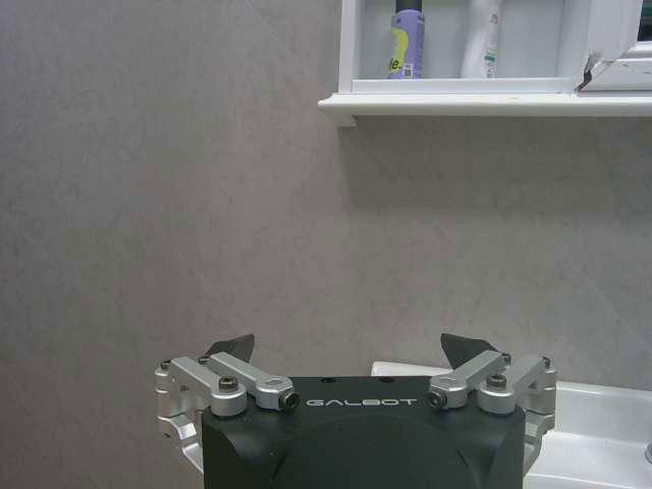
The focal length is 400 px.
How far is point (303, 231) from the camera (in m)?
0.63
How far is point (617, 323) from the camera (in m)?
0.56
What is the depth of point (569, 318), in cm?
57.0
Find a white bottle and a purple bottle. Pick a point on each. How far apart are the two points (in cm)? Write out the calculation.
White bottle: pixel (481, 56), depth ≈ 50.5 cm
Purple bottle: pixel (409, 22), depth ≈ 50.3 cm
Gap in the image plane ≈ 10.2 cm
Depth gap = 50.5 − 50.3 = 0.2 cm
Total distance = √(gap in the image plane² + depth gap²) = √(10.2² + 0.2²) = 10.2 cm
